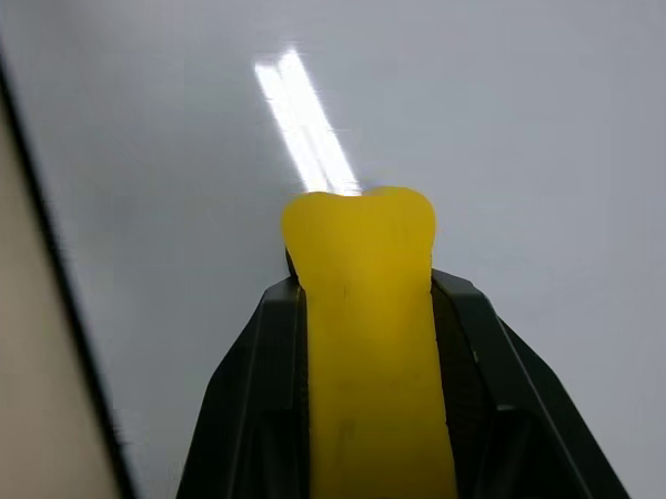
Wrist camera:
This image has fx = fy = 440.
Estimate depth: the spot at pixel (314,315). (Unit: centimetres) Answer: 8.5 centimetres
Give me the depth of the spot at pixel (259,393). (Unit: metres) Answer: 0.062 metres
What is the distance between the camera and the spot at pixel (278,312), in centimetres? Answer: 7.7 centimetres
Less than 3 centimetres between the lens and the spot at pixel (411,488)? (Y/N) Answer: N
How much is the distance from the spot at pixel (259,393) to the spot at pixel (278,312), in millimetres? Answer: 18 millimetres
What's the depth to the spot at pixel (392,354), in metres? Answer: 0.081 metres
